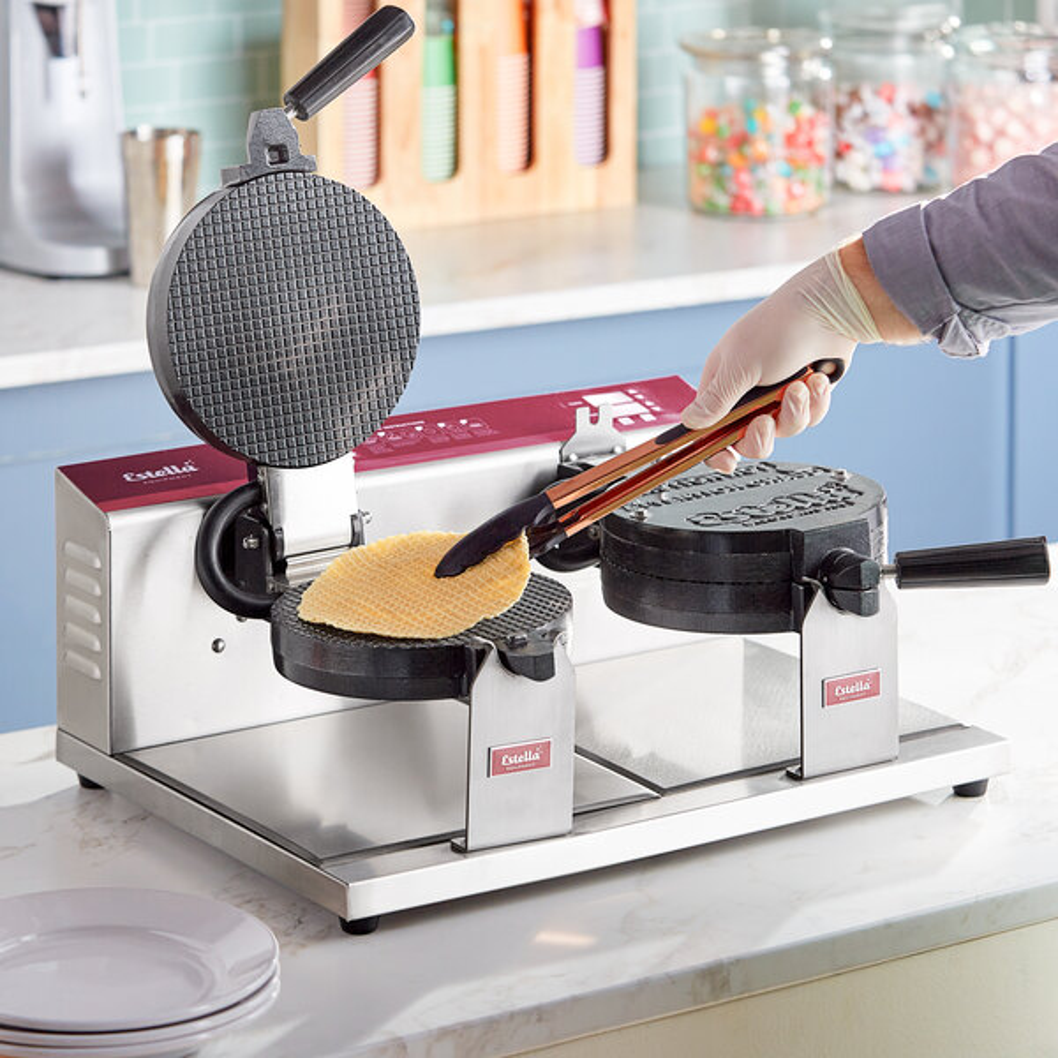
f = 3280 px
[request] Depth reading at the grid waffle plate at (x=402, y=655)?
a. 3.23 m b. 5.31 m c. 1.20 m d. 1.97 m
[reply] d
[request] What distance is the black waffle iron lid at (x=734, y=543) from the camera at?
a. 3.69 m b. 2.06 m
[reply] b
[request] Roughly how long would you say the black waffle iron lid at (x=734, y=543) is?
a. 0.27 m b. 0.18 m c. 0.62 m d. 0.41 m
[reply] b
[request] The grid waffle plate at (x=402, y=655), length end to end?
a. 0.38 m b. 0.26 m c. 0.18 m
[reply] c
